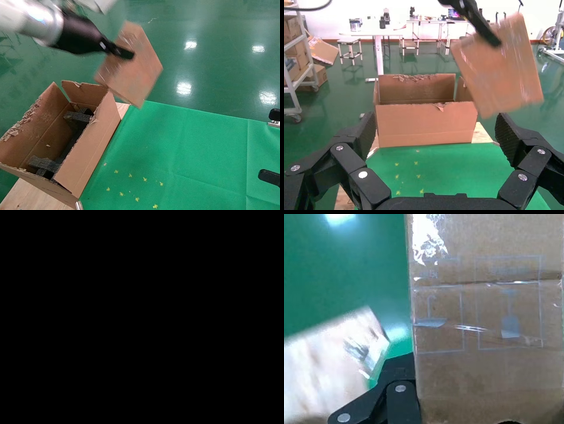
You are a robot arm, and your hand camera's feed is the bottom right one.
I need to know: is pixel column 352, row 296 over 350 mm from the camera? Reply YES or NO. YES
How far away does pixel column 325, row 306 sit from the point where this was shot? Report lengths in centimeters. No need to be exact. 65 cm
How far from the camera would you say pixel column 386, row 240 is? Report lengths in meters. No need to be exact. 0.68 m
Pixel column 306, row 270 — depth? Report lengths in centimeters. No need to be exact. 68 cm
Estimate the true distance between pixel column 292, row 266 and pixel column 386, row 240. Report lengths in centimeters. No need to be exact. 18 cm
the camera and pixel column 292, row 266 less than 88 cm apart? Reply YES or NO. YES
